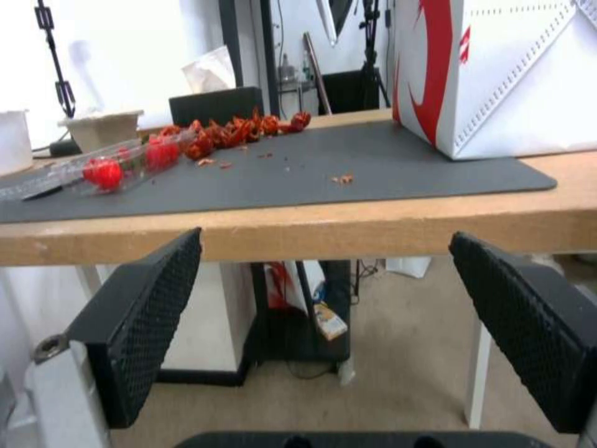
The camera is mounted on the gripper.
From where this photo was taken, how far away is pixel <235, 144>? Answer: about 53.8 cm
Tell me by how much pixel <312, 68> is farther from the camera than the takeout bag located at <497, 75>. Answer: about 241.9 cm
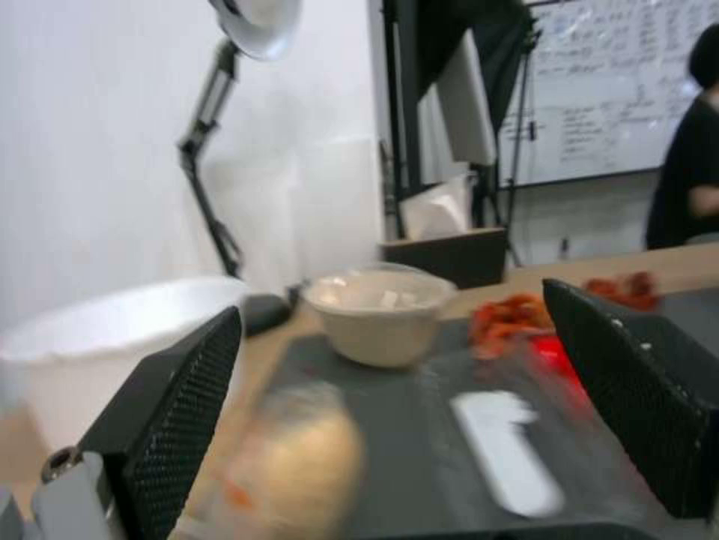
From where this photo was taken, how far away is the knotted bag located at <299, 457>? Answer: about 21.2 cm
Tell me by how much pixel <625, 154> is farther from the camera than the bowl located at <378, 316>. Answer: about 211.5 cm
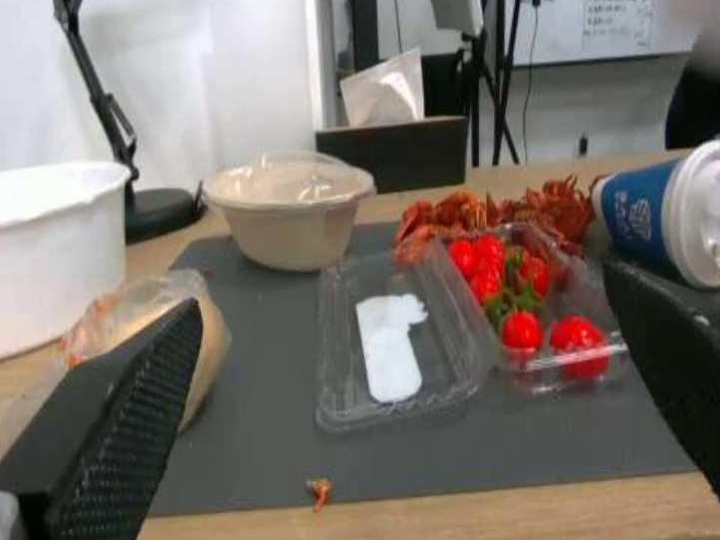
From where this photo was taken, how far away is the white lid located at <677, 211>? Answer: about 37.2 cm
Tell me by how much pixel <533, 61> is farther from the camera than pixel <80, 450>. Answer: about 250.2 cm
